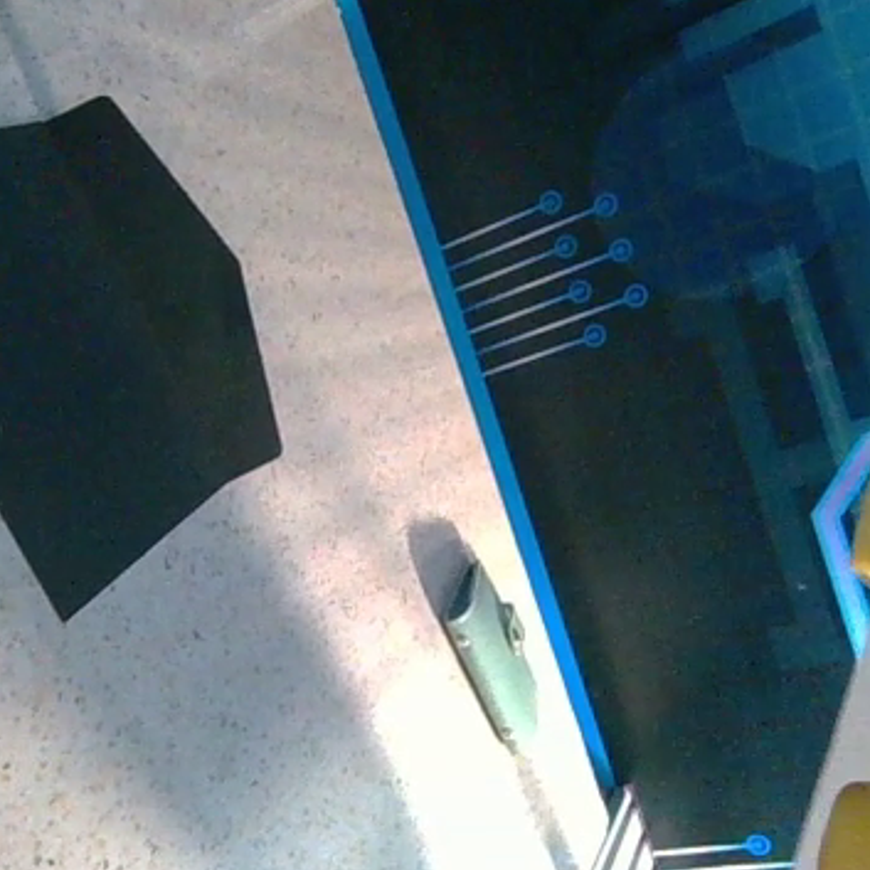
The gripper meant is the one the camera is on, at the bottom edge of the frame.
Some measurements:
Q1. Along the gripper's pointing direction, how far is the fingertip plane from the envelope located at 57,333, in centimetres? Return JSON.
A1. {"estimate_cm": 29.5}

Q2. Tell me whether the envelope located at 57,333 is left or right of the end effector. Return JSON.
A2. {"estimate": "left"}

